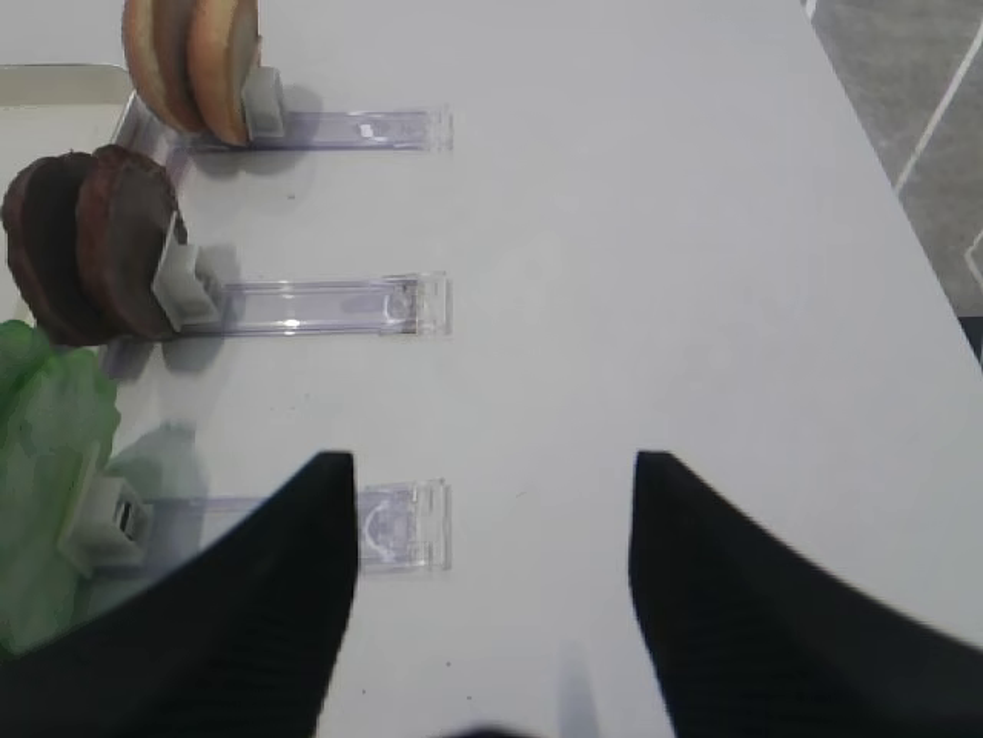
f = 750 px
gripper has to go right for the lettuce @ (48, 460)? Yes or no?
No
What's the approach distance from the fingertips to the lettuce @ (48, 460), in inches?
4.3 in
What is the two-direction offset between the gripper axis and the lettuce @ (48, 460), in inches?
Left by 5.6 in and down by 2.2 in
